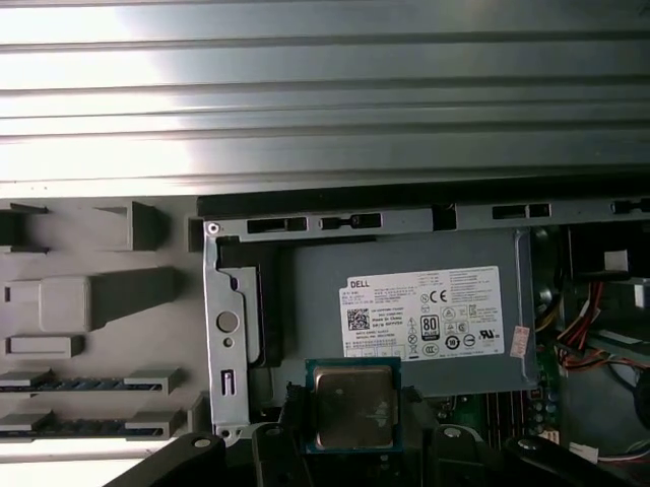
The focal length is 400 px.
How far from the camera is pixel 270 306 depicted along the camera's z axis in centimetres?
18.0

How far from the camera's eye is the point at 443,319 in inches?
7.56

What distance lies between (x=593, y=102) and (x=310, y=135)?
0.253 meters

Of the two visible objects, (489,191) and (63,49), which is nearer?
(489,191)

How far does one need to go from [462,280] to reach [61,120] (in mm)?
359

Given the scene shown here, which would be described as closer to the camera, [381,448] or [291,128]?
[381,448]

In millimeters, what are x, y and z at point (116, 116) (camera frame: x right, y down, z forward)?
(-183, -117, 349)

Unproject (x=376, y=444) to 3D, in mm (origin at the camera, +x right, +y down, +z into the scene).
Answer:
(20, 75, 154)

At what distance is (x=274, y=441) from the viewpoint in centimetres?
10.3

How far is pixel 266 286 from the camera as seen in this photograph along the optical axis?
7.09 inches

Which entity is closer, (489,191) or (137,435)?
(489,191)

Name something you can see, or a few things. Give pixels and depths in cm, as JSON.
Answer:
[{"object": "grey power supply", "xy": [406, 294], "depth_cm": 19.2}]

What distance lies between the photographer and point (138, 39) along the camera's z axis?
13.71 inches

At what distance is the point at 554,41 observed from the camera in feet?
1.155

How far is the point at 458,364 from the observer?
0.631 ft

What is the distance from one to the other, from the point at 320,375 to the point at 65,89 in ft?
1.158

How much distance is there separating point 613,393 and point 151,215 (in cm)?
42.8

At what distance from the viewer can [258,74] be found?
1.146ft
